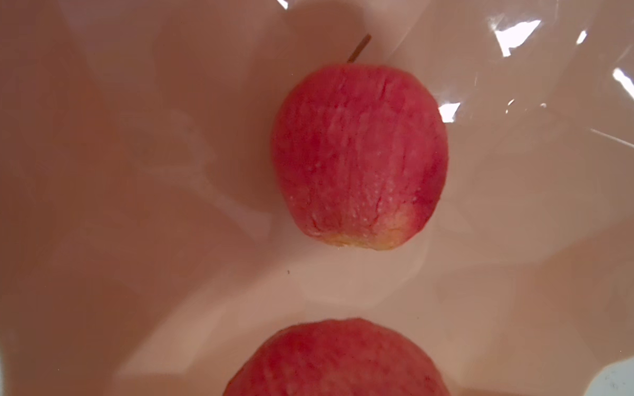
the point at (536, 355) depth value	156 mm.
depth to the point at (586, 233)	157 mm.
range to the point at (414, 136)	103 mm.
the point at (461, 161) camera range	164 mm.
straight-line distance the point at (625, 133) to the point at (414, 136)	108 mm.
Euclidean distance the point at (271, 25) to the point at (586, 233)	157 mm.
